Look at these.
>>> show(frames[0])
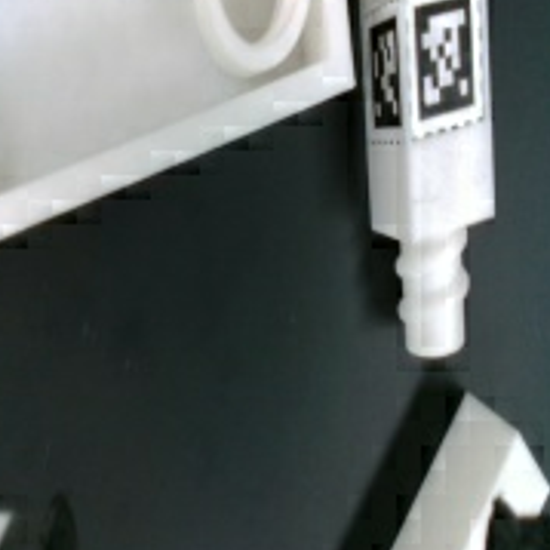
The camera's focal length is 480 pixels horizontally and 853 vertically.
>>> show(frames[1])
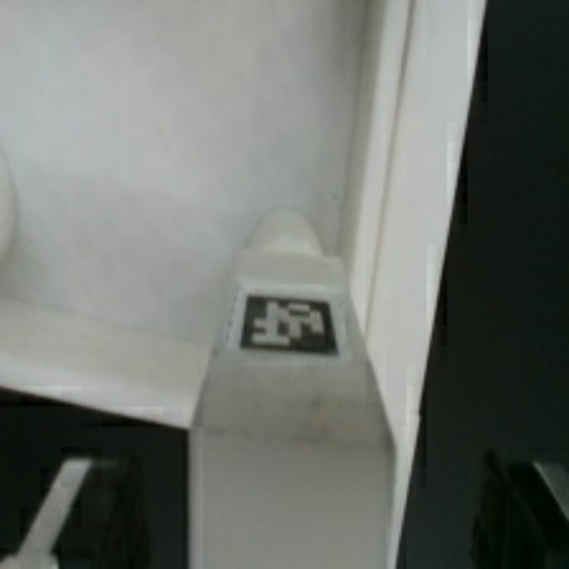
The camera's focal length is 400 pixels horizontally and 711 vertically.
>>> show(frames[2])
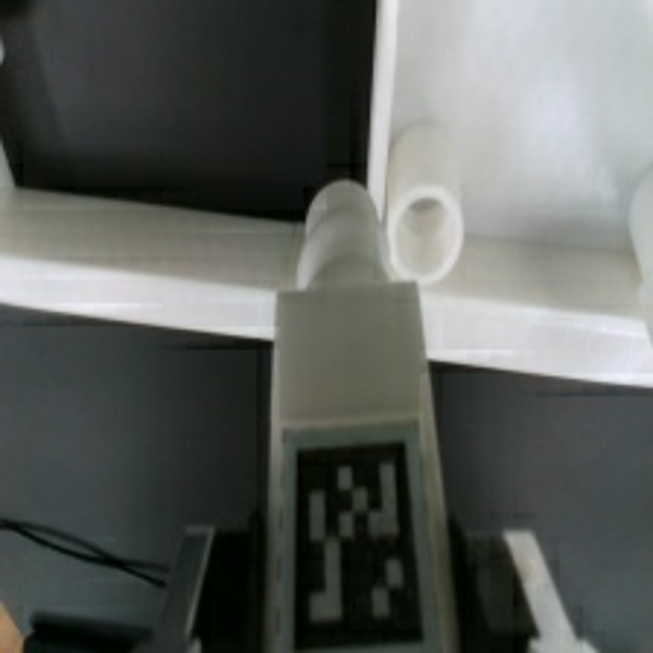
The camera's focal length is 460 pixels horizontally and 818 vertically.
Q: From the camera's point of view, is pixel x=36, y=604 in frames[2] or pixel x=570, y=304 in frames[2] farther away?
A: pixel x=36, y=604 in frames[2]
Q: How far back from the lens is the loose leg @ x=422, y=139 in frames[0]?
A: 0.159 m
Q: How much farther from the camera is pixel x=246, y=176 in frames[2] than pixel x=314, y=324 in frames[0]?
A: 0.048 m
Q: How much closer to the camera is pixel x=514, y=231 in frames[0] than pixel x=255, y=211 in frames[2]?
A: 0.038 m
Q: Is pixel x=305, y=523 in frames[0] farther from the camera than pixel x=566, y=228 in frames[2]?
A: no
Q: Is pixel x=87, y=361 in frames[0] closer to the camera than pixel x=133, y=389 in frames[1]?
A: no
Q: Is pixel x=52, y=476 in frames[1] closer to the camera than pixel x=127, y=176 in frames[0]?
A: no
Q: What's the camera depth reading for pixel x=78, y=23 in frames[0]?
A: 0.155 m
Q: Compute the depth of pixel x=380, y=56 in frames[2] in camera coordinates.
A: 0.170 m
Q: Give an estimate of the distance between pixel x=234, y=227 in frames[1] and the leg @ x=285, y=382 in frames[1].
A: 0.084 m
